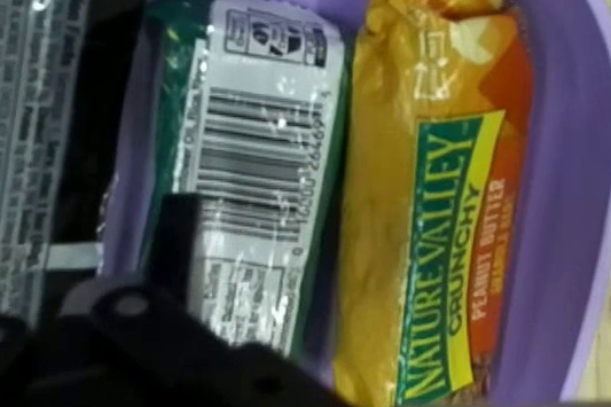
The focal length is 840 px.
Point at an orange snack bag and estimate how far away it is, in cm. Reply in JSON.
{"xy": [443, 67], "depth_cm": 17.1}
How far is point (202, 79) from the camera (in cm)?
17.6
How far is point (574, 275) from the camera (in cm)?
20.0
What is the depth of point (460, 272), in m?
0.184
